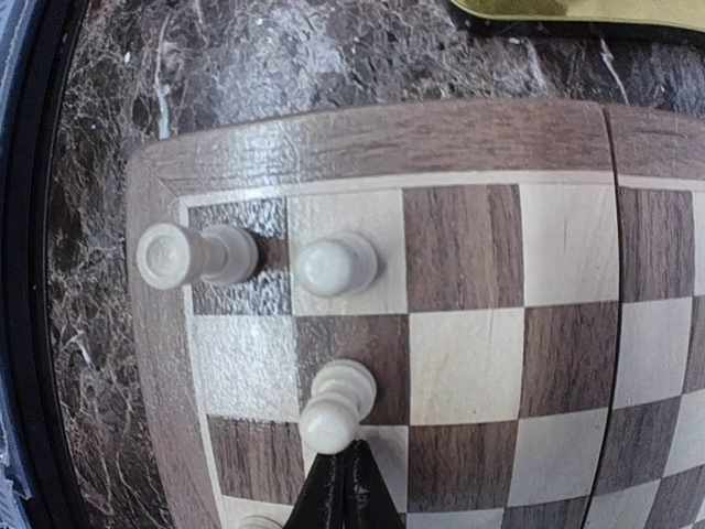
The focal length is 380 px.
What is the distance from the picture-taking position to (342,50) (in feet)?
0.38

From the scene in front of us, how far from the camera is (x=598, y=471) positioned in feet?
0.27

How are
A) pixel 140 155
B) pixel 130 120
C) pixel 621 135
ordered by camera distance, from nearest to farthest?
1. pixel 621 135
2. pixel 140 155
3. pixel 130 120

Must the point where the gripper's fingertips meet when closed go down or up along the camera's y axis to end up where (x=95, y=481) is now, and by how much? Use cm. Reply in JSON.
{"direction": "down", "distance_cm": 6.0}

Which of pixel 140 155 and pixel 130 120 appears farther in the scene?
pixel 130 120

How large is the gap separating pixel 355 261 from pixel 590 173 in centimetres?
6.8

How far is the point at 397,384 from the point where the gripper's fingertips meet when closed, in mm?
26

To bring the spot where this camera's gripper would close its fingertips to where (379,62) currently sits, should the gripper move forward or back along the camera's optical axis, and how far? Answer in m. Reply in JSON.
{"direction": "forward", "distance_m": 0.021}

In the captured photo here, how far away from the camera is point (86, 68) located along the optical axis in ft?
0.44

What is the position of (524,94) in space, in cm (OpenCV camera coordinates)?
(6.1, -5.7, 10.7)

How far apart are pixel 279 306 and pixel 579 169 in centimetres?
8.7

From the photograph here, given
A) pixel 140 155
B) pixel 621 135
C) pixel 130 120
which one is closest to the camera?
pixel 621 135

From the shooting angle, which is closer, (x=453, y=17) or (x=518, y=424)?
(x=518, y=424)

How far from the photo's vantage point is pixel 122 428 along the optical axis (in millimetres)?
138

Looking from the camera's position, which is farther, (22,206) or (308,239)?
(22,206)

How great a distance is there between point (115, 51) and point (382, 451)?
190 millimetres

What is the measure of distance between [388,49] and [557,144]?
6.6cm

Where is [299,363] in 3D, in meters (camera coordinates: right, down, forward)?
(-0.011, 0.026, 0.097)

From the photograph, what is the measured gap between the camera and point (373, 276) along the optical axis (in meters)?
0.09

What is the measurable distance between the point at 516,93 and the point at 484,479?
12.0 cm

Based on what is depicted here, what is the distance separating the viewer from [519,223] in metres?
0.09

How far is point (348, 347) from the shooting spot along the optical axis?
0.309 feet

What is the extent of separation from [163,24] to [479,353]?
0.17 m

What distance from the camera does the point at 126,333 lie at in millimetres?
135

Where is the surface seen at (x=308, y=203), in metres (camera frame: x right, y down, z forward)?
(-0.008, -0.016, 0.094)

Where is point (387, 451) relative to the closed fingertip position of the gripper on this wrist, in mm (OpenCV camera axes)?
(12, -1, 0)

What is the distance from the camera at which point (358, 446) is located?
0.283 ft
